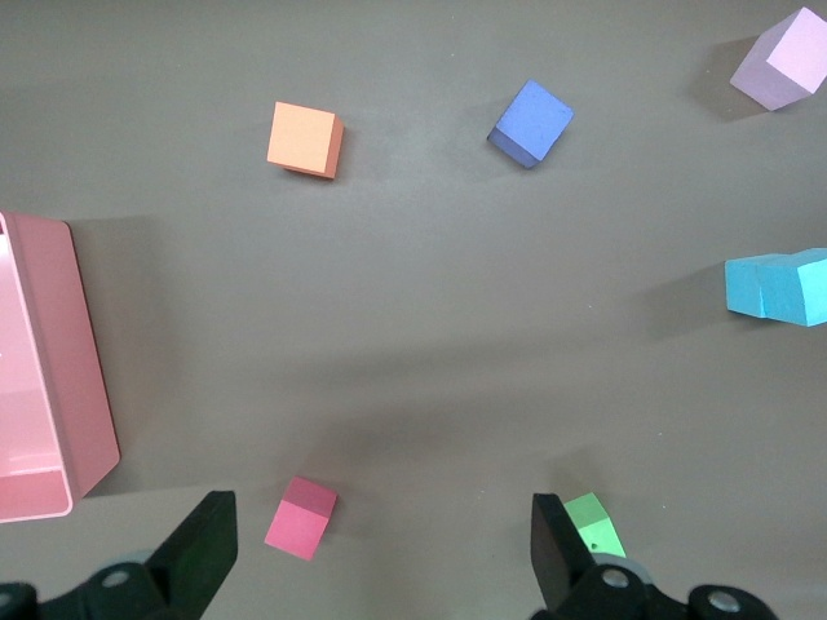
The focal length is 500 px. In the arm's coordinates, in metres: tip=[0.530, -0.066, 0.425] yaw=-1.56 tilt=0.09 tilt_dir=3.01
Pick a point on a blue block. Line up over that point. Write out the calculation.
Blue block: pixel (535, 119)
Going straight down, the gripper lands at: (413, 303)
Offset right in the image: about 0.127 m
Offset up in the image: about 0.192 m
Image right, in the arm's axes = (cos(yaw), sin(yaw)) = (cos(-1.56), sin(-1.56)) = (0.011, -1.000)
Image up, in the arm's axes = (-sin(yaw), cos(yaw)) = (1.000, 0.011)
Move = offset right * image right + offset up * image up = 0.127 * (0.011, -1.000) + 0.192 * (1.000, 0.011) = (0.193, -0.125) m
Goal = tip + move = (0.530, -0.066) + (0.193, -0.125) = (0.723, -0.191) m
Distance to move = sqrt(0.193^2 + (-0.125)^2) = 0.230 m
Lined up before the move (within 0.02 m)? 0.230 >= 0.02, so no
